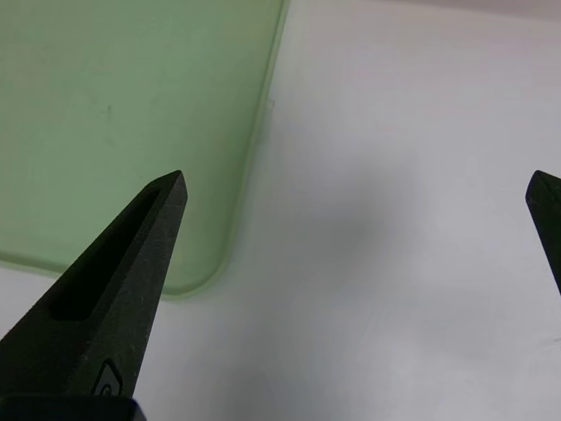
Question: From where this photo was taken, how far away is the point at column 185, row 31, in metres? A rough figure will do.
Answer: 0.32 m

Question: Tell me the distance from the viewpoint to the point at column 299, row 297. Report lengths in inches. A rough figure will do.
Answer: 11 in

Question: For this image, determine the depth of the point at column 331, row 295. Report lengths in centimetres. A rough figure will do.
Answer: 27 cm

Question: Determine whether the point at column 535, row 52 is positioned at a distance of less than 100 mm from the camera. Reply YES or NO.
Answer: NO

